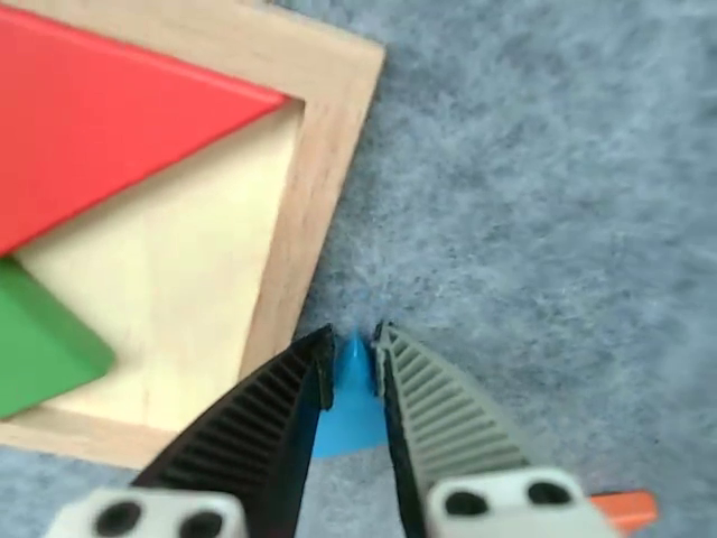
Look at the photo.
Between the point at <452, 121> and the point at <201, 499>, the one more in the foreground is the point at <201, 499>.
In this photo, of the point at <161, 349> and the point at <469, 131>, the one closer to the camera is the point at <469, 131>.
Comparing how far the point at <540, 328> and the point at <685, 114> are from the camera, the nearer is the point at <685, 114>.
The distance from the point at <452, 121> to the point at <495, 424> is 55 mm.
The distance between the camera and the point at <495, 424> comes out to 90 mm.
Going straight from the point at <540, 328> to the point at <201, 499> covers 84 mm.
